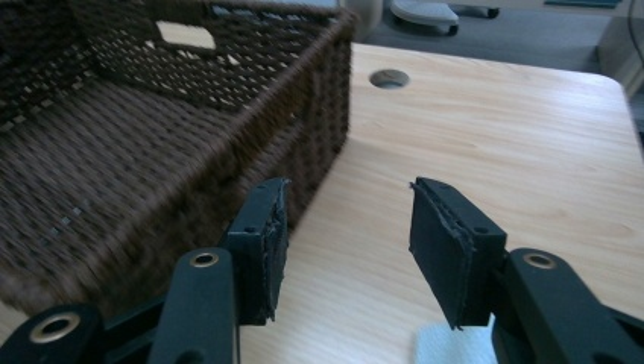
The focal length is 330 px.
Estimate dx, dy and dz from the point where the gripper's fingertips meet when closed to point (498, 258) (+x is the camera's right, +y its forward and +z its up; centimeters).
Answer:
(2.9, -4.2, -1.0)

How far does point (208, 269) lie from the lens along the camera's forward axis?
6.3cm

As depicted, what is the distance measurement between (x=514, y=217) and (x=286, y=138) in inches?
7.39

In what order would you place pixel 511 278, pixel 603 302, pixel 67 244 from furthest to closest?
pixel 67 244 > pixel 603 302 > pixel 511 278

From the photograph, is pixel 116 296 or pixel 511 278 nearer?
pixel 511 278

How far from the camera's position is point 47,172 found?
32.1 centimetres

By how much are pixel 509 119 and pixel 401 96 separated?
0.381 feet

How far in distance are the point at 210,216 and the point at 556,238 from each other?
24.3cm

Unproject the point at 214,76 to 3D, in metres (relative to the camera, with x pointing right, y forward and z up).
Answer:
(-0.109, 0.337, 0.108)

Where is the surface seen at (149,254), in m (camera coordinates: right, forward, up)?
(-0.068, 0.130, -0.029)

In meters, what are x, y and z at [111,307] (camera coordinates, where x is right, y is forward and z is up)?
(-0.069, 0.108, -0.041)

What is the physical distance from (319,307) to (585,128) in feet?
1.030

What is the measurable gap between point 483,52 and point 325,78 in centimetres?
170.0

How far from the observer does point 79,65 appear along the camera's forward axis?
1.358 ft

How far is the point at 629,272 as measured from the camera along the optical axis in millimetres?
221

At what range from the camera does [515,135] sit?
12.76 inches

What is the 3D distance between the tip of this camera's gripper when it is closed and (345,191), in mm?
176

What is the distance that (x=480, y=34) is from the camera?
1753 millimetres

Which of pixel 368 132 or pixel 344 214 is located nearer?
pixel 344 214

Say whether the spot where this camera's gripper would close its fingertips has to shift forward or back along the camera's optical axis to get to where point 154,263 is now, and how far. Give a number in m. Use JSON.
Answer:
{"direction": "forward", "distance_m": 0.019}

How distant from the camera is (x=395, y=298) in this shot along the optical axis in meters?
0.219

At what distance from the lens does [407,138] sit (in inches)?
13.06

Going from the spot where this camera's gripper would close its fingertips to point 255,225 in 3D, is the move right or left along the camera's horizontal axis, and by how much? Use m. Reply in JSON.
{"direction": "left", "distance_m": 0.023}

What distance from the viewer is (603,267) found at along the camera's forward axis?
8.83 inches

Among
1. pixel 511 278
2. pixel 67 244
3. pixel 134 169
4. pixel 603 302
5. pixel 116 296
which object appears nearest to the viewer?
pixel 511 278

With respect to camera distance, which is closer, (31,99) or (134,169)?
(134,169)

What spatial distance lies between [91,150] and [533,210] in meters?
0.416
